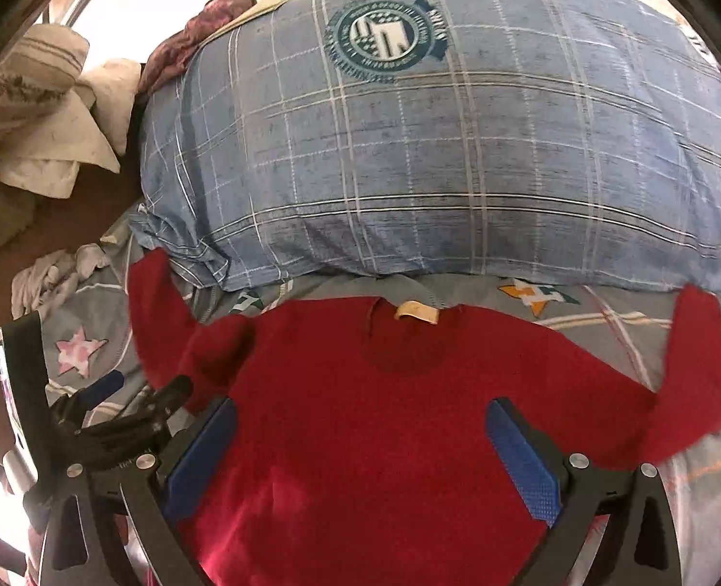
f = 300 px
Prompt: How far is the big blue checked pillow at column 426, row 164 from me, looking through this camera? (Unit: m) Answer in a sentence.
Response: The distance from the camera to the big blue checked pillow at column 426, row 164 is 0.322 metres.

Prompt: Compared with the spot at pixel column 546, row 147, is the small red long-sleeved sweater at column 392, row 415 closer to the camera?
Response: Yep.

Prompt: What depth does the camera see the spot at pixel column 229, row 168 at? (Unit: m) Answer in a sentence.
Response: From the lens, the spot at pixel column 229, row 168 is about 0.397 metres away.

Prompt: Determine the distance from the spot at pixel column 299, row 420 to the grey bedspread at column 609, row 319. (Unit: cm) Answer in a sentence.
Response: The actual distance between the spot at pixel column 299, row 420 and the grey bedspread at column 609, row 319 is close to 34.1 centimetres.

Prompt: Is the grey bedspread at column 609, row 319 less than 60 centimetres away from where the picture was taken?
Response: Yep.

